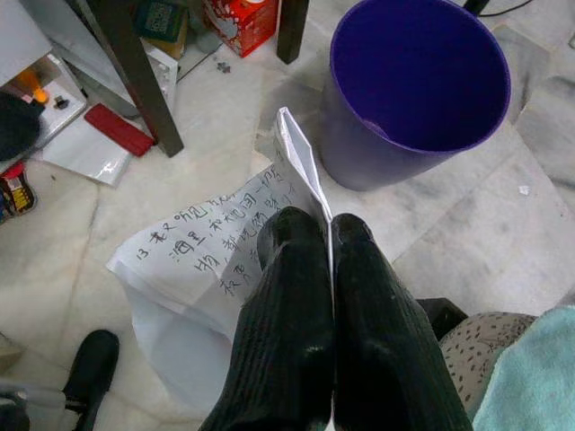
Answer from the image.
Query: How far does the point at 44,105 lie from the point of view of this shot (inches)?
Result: The depth is 27.2 inches.
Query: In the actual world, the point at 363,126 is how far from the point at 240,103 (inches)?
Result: Looks like 15.6 inches.
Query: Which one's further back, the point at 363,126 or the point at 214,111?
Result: Looks like the point at 214,111.
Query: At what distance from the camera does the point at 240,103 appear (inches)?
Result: Close to 31.8 inches.
